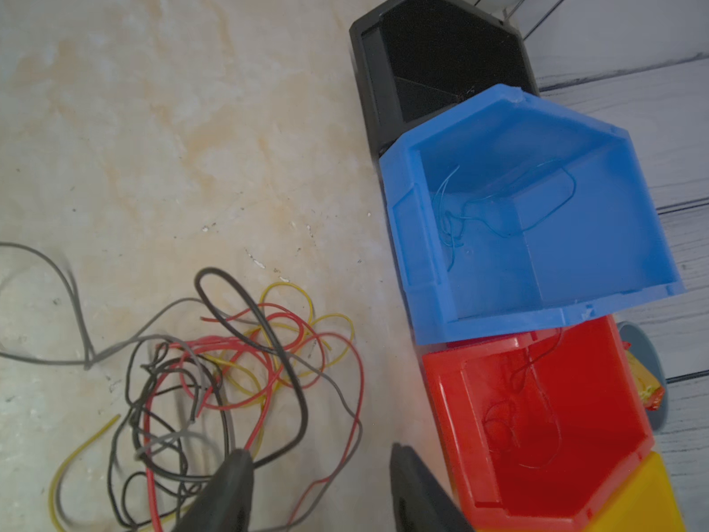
If this image were projected onto a see-through screen, is the blue bin near (529,241) on the right or left for viewers behind the screen? Return JSON.
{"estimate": "left"}
To fix the centring error on the blue bin near (529,241), should the camera be rotated left or right? Return JSON.
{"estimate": "right"}
